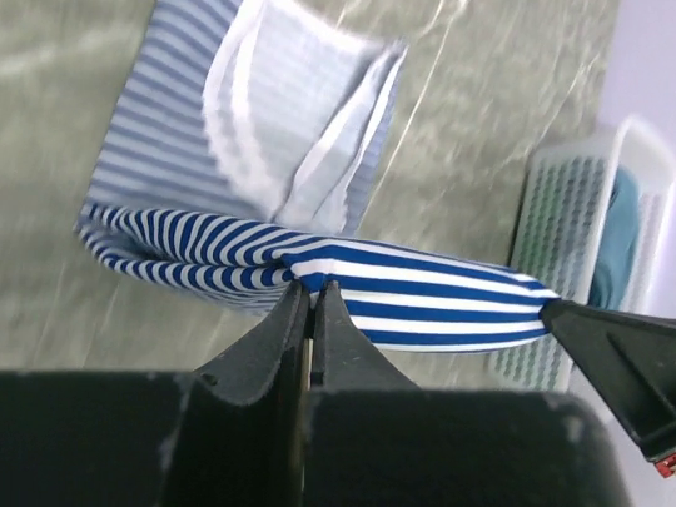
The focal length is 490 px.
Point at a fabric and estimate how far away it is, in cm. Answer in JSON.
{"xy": [422, 302], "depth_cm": 19.8}
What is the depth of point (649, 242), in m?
0.658
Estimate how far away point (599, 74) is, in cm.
67.1
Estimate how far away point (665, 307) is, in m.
0.653
